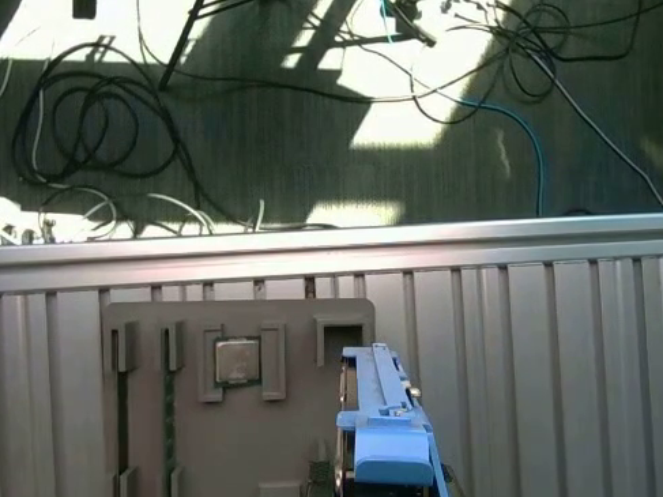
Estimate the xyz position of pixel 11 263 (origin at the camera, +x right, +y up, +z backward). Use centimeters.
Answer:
(-24.6, -1.2, -42.4)

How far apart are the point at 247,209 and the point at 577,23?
0.961 meters

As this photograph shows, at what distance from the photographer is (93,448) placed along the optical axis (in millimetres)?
414

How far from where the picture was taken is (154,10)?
130.9 centimetres

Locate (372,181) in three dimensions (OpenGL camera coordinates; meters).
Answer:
(0.099, 0.160, -1.308)

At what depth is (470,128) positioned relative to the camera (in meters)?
1.336

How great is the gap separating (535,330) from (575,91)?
1.123 metres

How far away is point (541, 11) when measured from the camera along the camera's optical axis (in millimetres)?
1369

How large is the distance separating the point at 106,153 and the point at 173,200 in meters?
0.189

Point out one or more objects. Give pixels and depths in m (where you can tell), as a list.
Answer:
- desk (602, 392): 0.436 m
- processor chip (234, 360): 0.407 m
- disk (391, 473): 0.113 m
- floor cables (100, 135)
- grey fixture tray (151, 392): 0.408 m

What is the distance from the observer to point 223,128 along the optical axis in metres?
1.297

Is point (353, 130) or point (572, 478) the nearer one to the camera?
point (572, 478)

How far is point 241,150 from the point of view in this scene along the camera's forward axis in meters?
1.295

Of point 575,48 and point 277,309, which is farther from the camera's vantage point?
point 575,48

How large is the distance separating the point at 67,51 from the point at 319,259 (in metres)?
1.151

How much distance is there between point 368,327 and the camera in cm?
41.4

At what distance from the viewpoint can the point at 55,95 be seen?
1289 millimetres
